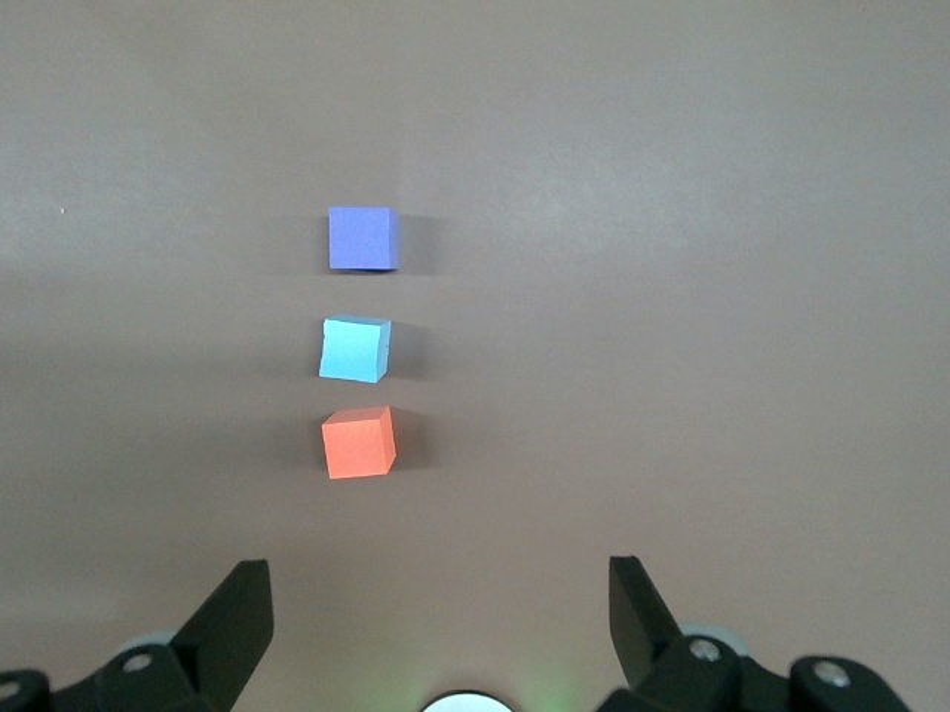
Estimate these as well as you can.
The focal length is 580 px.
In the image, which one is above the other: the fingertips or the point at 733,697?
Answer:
The fingertips.
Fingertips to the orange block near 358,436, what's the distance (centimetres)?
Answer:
44 centimetres.
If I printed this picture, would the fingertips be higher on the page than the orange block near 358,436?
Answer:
No.
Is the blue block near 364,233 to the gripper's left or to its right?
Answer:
Left.
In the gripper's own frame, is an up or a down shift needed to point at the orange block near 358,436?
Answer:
Down.
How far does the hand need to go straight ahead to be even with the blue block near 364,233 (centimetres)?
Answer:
41 centimetres.
